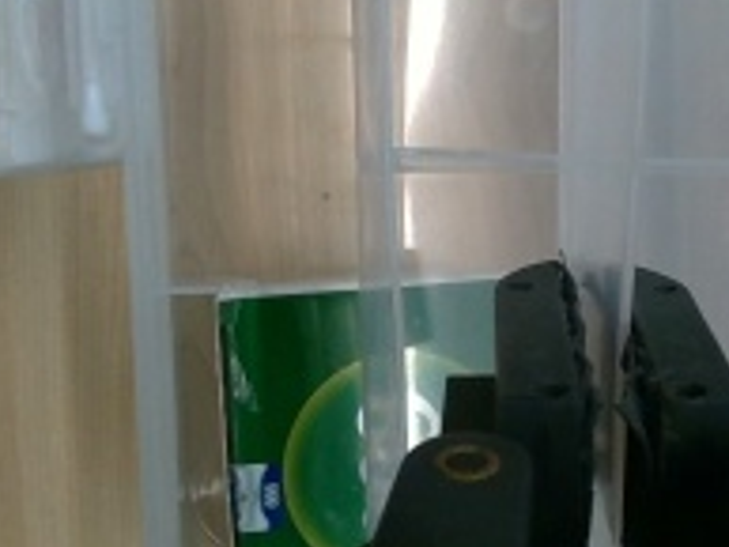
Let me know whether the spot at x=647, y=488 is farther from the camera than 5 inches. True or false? false
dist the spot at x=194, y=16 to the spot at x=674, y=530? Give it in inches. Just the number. 8.9
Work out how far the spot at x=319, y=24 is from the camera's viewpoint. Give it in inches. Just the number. 10.5
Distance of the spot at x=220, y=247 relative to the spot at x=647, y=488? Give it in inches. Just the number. 7.9
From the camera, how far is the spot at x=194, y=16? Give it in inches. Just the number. 10.3
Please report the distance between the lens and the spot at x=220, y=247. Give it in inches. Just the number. 10.4
